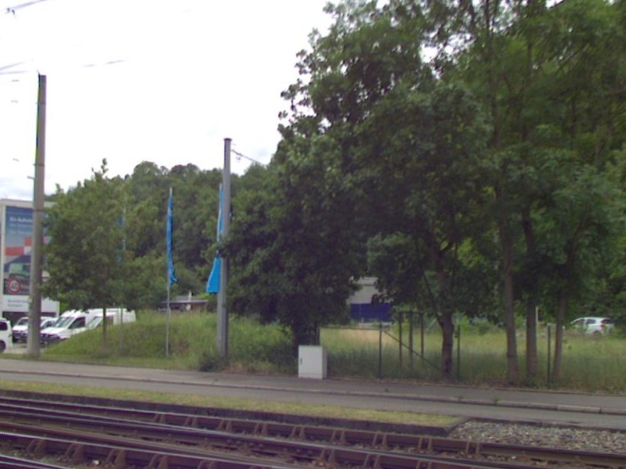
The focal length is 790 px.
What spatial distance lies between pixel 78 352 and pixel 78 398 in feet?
68.9

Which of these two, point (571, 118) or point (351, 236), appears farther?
point (351, 236)

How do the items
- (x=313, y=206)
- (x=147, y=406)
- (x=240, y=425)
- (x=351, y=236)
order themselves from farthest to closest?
(x=351, y=236) → (x=313, y=206) → (x=147, y=406) → (x=240, y=425)

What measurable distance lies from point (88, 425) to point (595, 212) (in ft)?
47.2

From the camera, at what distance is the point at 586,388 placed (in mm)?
21221

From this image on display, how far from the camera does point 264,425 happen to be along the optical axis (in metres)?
11.4

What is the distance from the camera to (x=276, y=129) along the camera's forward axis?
2293cm

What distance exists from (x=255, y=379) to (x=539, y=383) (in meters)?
8.11

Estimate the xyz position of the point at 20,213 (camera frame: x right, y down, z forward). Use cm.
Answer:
(-2410, -178, 6272)

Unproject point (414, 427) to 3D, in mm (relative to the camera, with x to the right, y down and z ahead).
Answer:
(1434, 2723, 11676)

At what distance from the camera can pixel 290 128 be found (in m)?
22.8

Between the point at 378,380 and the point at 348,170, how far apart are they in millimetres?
6149

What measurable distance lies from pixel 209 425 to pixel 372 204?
9415 mm

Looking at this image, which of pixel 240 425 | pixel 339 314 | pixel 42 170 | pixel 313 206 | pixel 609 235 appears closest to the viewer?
pixel 240 425

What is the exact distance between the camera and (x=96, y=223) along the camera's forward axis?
31038 mm

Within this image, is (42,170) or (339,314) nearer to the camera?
(339,314)

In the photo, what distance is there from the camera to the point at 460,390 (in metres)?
21.8

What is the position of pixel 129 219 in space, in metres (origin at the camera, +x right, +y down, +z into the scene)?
(-7.22, -0.63, 30.49)

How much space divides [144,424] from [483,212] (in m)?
13.9

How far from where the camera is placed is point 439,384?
2250cm

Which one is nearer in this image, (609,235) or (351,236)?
(609,235)

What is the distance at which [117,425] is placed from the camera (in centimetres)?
1128

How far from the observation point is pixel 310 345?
26.2 meters
